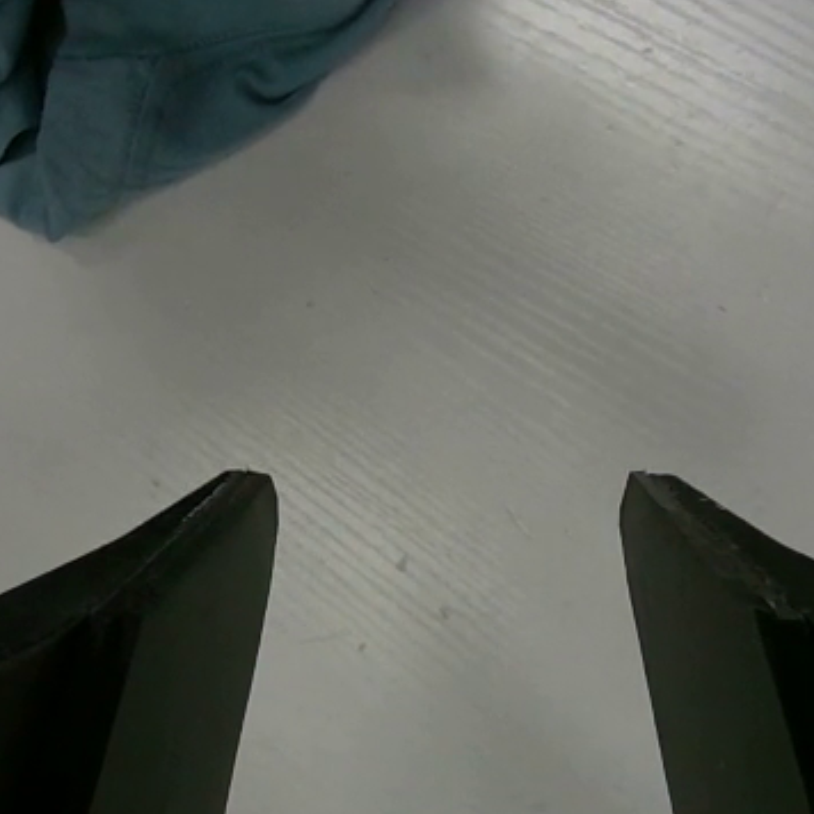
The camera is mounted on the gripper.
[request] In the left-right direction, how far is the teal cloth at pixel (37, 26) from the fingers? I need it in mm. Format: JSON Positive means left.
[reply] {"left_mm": 120}
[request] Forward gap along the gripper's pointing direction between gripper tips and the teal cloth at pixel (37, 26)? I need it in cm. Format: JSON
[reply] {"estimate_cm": 16.2}
